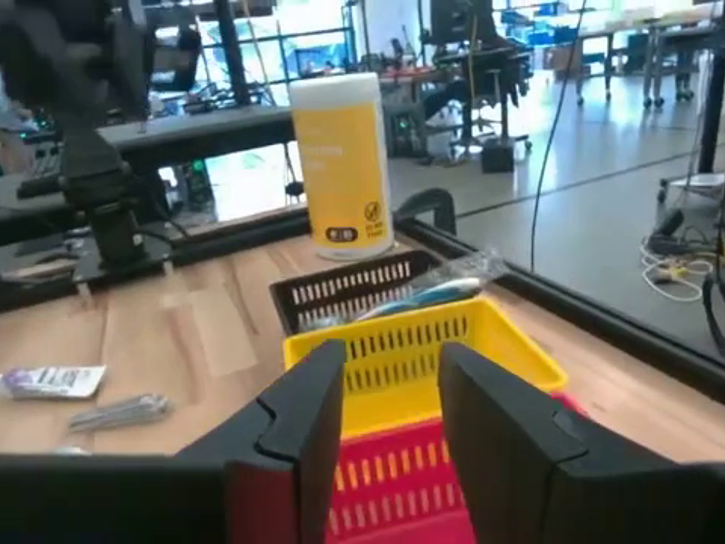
For this image, is the spot at (293, 299) less than 19 cm away from the camera? Write 1 for yes and 0 for no.
Answer:
0
which one closer to camera, the spot at (6, 74) or the spot at (712, 95)?
Answer:
spot at (6, 74)
What's the camera depth reading for the spot at (387, 244)? Give it in cm.
Answer:
62.5
How far does the camera sit from the spot at (559, 324)? Give it in cm.
Answer:
42.3
Checking: how far is the spot at (88, 386) from my camera right now? Give it in cm.
Answer:
40.7
Say the depth of the spot at (402, 145). Give it in cm.
Answer:
492.6
